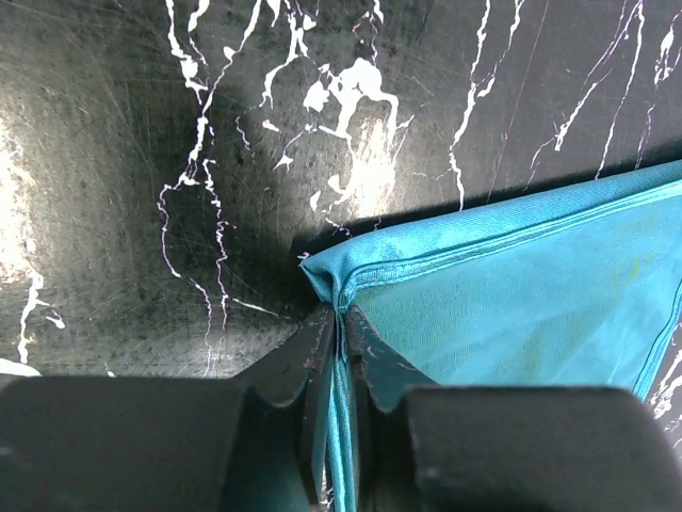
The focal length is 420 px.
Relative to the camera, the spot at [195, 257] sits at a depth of 0.123 meters.
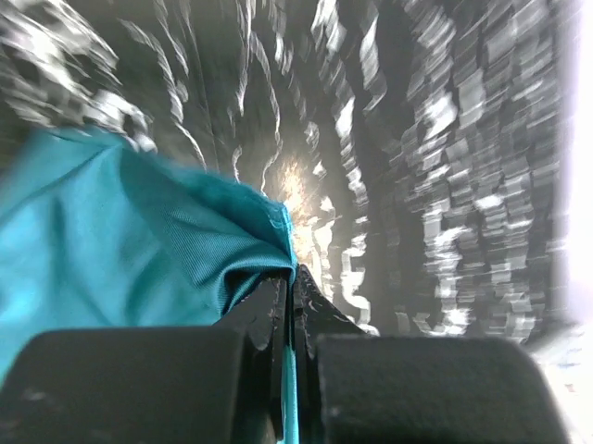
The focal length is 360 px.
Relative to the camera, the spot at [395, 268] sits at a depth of 0.395 meters.
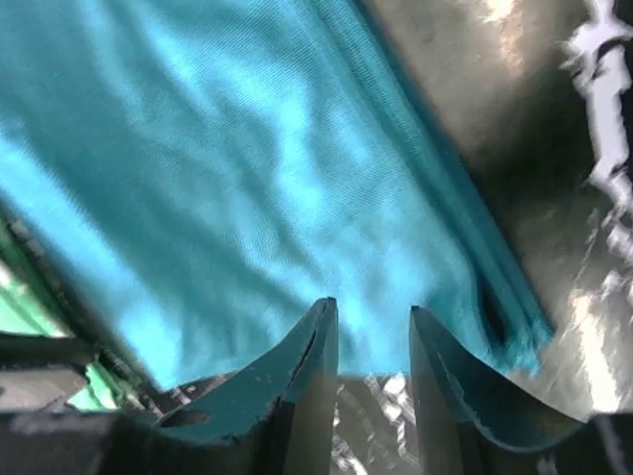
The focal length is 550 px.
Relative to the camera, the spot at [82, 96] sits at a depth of 0.224 meters.
